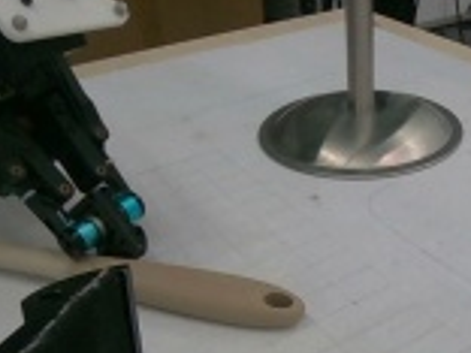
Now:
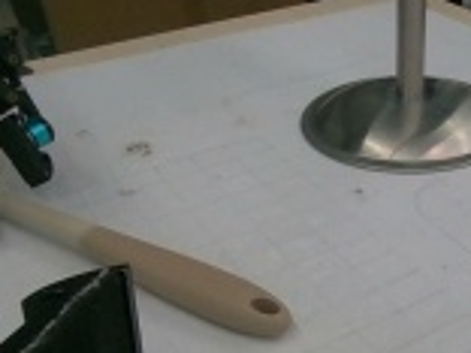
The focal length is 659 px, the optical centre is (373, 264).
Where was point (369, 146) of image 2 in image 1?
[325, 155]
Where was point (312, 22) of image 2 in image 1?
[267, 42]
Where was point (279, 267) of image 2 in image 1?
[240, 267]
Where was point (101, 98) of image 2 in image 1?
hidden
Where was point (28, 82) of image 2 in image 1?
out of view
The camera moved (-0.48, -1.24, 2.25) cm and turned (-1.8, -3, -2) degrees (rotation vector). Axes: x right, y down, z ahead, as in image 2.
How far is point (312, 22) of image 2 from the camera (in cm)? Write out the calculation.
In image 1: (267, 42)
Lens distortion: small
Without the rotation = (267, 42) rotated by (1.8, 3, 2) degrees = (309, 17)
Shift in y = 17 - 22 = -5 px, too small to triangulate
Depth by eye ≈ 64.1 cm
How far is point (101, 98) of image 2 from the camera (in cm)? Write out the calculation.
In image 1: hidden, so can't triangulate
Depth by eye ≈ 50.0 cm
